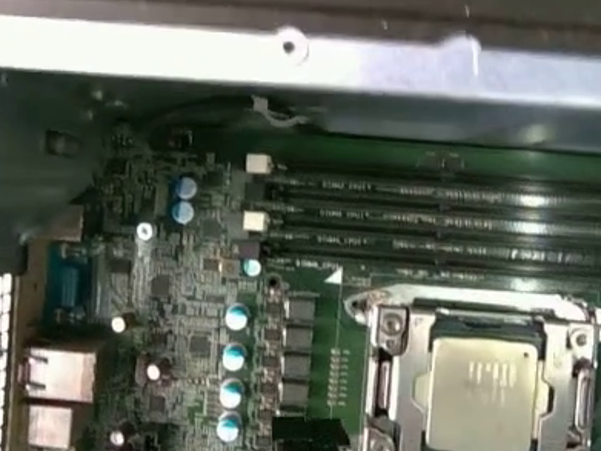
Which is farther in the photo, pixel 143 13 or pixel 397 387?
pixel 397 387

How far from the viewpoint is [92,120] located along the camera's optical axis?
0.168 m

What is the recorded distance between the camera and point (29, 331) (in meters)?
0.207

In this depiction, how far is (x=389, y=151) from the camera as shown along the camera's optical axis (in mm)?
231

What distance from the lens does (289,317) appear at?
0.746 feet

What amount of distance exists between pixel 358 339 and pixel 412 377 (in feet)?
0.077

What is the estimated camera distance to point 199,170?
22.9cm

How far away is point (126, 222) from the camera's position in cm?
22.9

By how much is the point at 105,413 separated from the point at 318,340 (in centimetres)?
8.6

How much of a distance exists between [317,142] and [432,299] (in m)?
0.073

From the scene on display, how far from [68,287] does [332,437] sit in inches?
4.85

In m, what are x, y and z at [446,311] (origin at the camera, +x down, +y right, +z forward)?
(0.032, 0.054, 0.232)

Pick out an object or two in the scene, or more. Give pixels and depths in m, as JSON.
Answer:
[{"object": "cover", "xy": [578, 388], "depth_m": 0.233}]

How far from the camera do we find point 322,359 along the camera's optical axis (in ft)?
0.770

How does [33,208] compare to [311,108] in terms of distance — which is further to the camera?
[311,108]

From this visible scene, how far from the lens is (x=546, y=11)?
3.20 inches

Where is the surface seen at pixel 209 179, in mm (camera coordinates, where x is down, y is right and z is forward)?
(-18, -35, 229)

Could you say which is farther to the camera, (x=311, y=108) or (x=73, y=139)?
(x=311, y=108)
